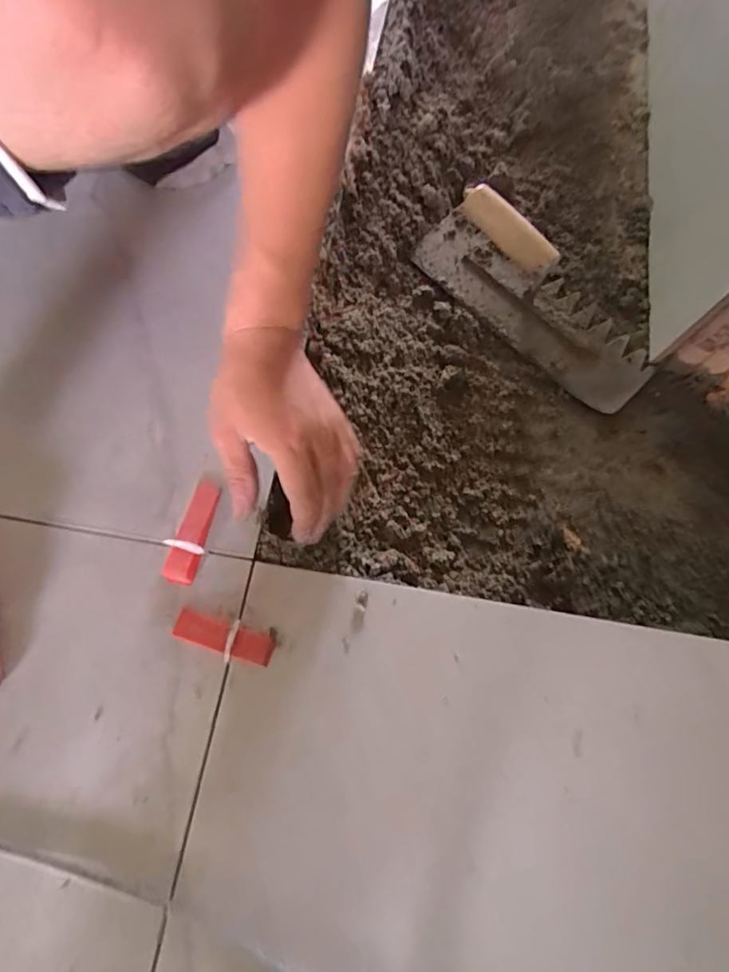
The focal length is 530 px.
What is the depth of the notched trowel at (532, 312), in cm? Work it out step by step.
Endpoints: (443, 219), (641, 389)
Physical span: about 26.4 cm
Span in pixels = sqrt((641 - 443)^2 + (389 - 219)^2) = 261 px
Depth = focal length * physical span / span in pixels = 530 * 26.4 / 261 = 53.6 cm
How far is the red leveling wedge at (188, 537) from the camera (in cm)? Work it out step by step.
Endpoints: (210, 476), (172, 583)
Physical span: about 8.8 cm
Span in pixels = sqrt((210 - 172)^2 + (583 - 476)^2) = 114 px
Depth = focal length * physical span / span in pixels = 530 * 8.8 / 114 = 40.9 cm
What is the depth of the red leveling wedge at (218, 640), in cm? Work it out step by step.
Endpoints: (176, 619), (272, 655)
Physical span: about 7.3 cm
Span in pixels = sqrt((272 - 176)^2 + (655 - 619)^2) = 103 px
Depth = focal length * physical span / span in pixels = 530 * 7.3 / 103 = 37.6 cm
